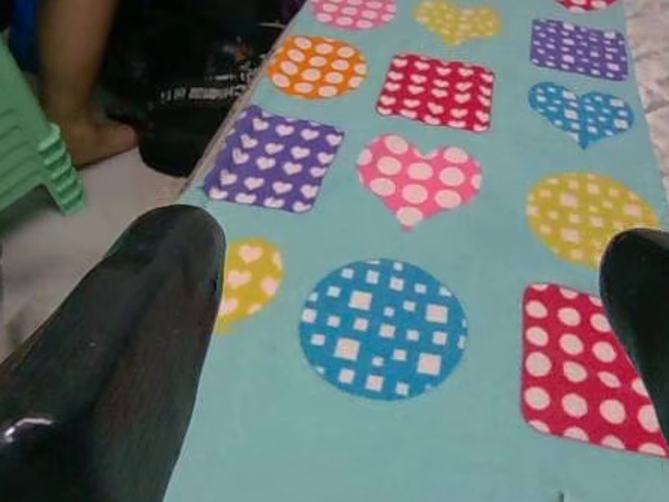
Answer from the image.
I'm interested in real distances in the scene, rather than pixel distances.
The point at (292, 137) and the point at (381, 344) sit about 26.0 cm from each other.
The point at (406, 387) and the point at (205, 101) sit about 78.8 cm from each other.
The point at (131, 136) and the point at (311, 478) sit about 93.9 cm from each other.
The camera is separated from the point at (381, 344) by 46.8 cm.
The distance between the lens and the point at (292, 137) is 62.9 cm.
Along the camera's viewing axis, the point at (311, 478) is 40.0 cm out.
